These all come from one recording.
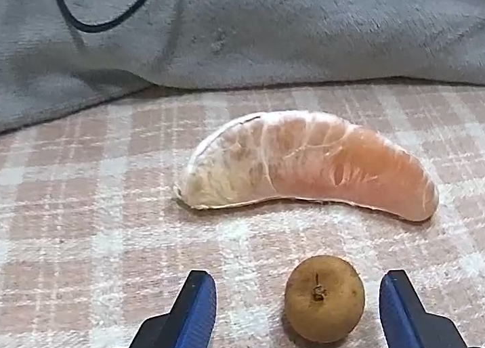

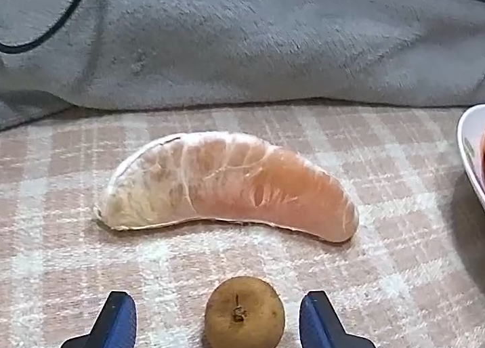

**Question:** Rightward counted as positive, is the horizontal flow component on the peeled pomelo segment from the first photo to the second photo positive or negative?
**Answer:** negative

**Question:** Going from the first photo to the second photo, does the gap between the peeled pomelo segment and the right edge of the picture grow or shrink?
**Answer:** grow

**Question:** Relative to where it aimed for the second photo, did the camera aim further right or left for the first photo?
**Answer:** left

